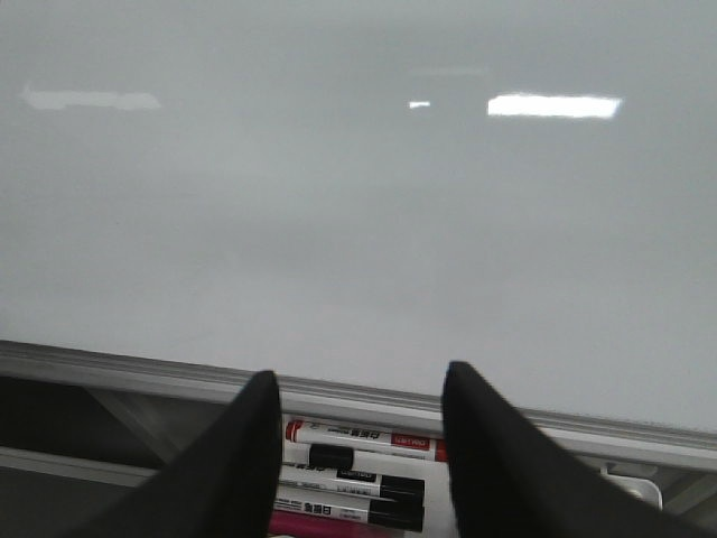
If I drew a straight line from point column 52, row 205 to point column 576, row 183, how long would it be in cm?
24 cm.
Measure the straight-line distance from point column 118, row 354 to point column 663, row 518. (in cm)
28 cm.
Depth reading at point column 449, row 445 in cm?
11 cm.
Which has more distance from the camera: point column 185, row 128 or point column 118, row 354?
Point column 118, row 354.
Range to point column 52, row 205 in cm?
27 cm.
